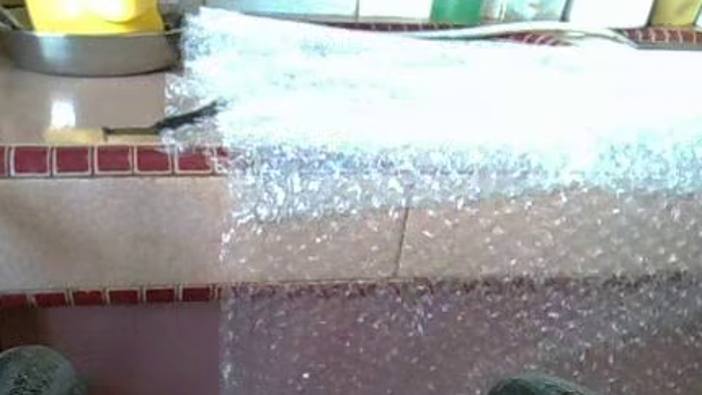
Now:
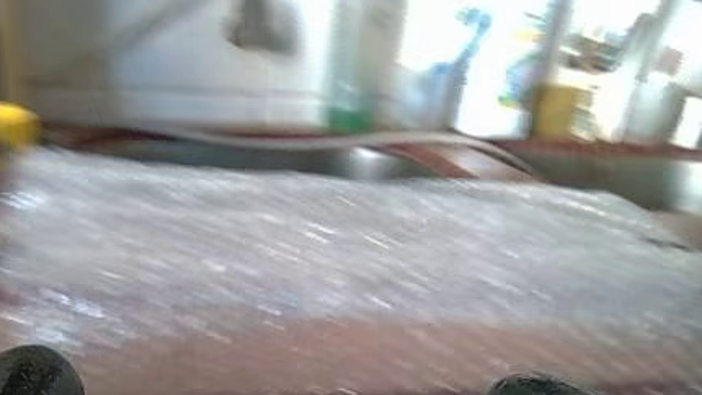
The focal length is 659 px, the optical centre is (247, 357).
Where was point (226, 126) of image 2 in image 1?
[326, 17]
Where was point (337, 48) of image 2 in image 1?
out of view
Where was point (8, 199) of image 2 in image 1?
[187, 61]
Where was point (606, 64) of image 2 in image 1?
out of view
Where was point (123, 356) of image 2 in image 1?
[348, 227]
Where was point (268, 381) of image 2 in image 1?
[492, 259]
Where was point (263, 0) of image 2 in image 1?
out of view
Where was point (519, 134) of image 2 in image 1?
[640, 26]
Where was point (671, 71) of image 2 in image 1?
out of view
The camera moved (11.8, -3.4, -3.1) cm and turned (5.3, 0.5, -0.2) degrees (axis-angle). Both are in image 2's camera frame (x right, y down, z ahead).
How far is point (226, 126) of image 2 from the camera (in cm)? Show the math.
In image 1: (326, 17)
Lens distortion: small
Corrected for the turn = (326, 17) rotated by (-5.3, -0.5, 0.2) degrees = (318, 91)
Parallax in x = 318 - 226 = 92 px
Pixels from centre = 318 - 247 = 71 px
Depth = (focal length * move right - pixels from centre * move ahead) / parallax = (659 * 11.8 - 71 * (-3.1)) / 92 = (7776.2 - (-220.1)) / 92 = 7996.3 / 92 = 86.9 cm
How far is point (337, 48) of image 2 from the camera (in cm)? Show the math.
In image 1: out of view, so can't triangulate
Depth by eye ~ 82.1 cm
